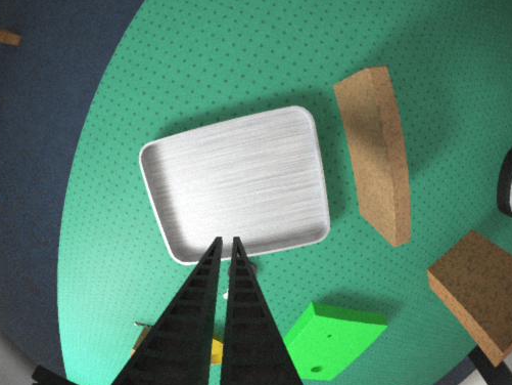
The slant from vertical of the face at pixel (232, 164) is 90 degrees.
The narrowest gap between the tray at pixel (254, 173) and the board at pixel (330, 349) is 7.5 cm.
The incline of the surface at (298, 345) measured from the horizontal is 1 degree.
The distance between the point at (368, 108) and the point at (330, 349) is 24.2 cm.
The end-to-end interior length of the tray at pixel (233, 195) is 12.9 cm.
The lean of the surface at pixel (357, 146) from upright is 0 degrees.
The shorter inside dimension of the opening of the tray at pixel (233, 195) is 10.1 cm.
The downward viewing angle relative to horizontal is 74 degrees.
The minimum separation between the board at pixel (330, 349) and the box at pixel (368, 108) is 9.9 cm.
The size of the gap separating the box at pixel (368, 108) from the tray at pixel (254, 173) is 2.5 cm.
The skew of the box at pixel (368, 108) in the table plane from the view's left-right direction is 74 degrees.
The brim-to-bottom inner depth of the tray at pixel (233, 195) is 1.1 cm.
